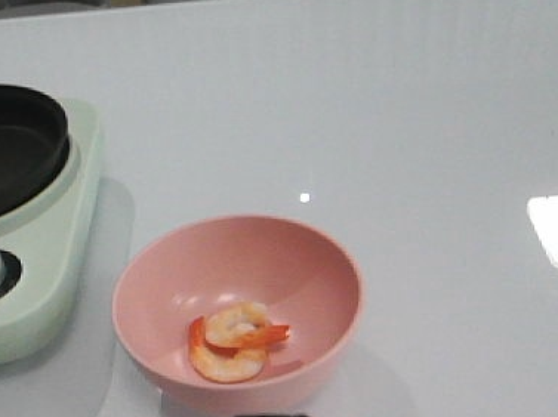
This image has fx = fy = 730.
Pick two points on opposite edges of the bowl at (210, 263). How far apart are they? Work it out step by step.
Real span ~ 12.5 cm
Edges: (113, 314), (360, 314)
Span in the image = 360 - 113 = 247 px
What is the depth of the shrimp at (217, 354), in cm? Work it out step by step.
Real span ~ 4.5 cm
Edges: (188, 339), (256, 374)
Span in the image = sqrt((256 - 188)**2 + (374 - 339)**2) = 76 px
Depth = focal length * real span / span in the image = 730 * 4.5 / 76 = 43.2 cm
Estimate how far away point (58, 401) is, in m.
0.41
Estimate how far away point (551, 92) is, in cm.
60.5
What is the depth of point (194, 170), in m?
0.58
